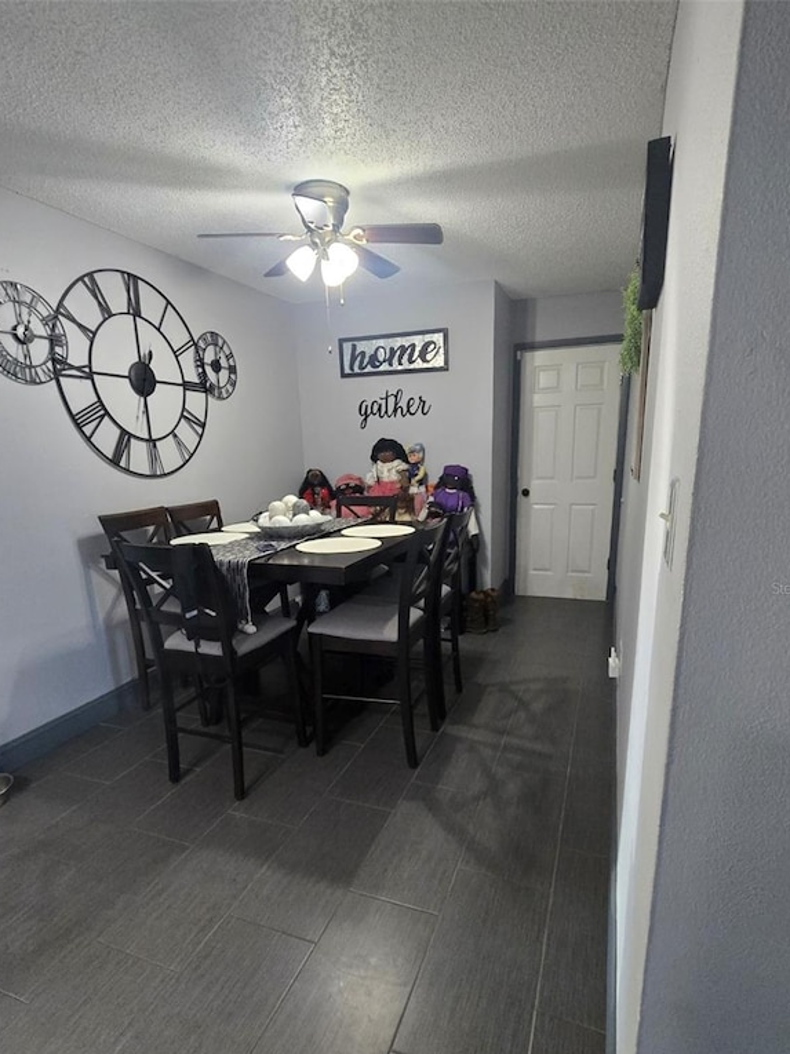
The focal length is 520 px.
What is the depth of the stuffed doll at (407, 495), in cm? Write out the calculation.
Opposite edges: (408, 467), (404, 522)
Actual size: about 40.5 cm
Apparent size = sqrt((408 - 404)^2 + (522 - 467)^2) = 55 px
Depth = focal length * actual size / apparent size = 520 * 40.5 / 55 = 382.9 cm
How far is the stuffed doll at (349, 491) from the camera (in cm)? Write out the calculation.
Opposite edges: (353, 474), (353, 517)
Actual size: about 33.2 cm
Apparent size = 517 - 474 = 43 px
Depth = focal length * actual size / apparent size = 520 * 33.2 / 43 = 401.5 cm
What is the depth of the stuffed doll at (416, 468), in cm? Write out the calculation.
Opposite edges: (415, 443), (420, 492)
Actual size: about 37.8 cm
Apparent size = sqrt((420 - 415)^2 + (492 - 443)^2) = 49 px
Depth = focal length * actual size / apparent size = 520 * 37.8 / 49 = 401.1 cm
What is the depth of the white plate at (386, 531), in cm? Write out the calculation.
Opposite edges: (350, 533), (414, 528)
Actual size: about 32.7 cm
Apparent size = sqrt((414 - 350)^2 + (533 - 528)^2) = 64 px
Depth = focal length * actual size / apparent size = 520 * 32.7 / 64 = 265.7 cm
